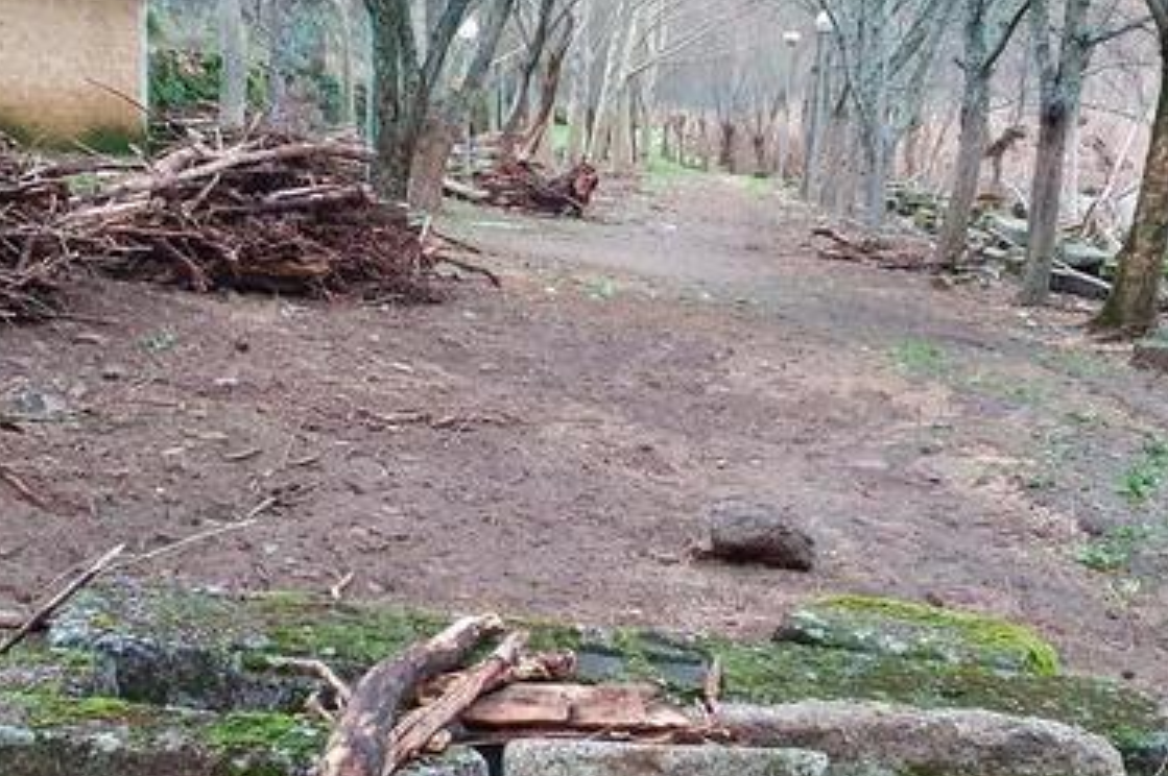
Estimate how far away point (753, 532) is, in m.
5.117
